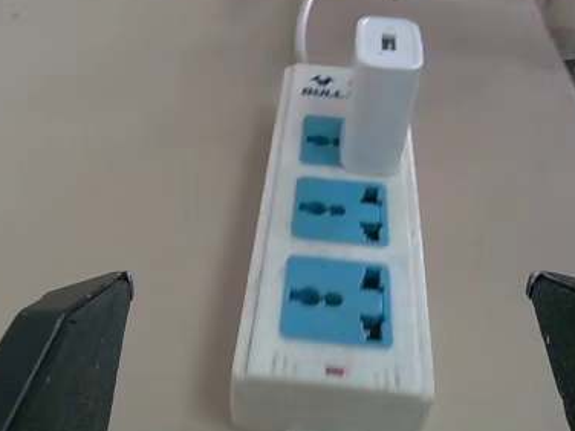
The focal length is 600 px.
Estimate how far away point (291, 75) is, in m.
0.271
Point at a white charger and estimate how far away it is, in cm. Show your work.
Location: (389, 54)
Edges: (373, 173), (393, 18)
Size in pixels = √((393 − 373)² + (173 − 18)²) = 156 px
Actual size ≈ 5.4 cm
Depth = focal length × actual size / size in pixels = 600 × 5.4 / 156 = 20.8 cm
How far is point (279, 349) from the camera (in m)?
0.173
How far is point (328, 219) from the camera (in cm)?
20.8
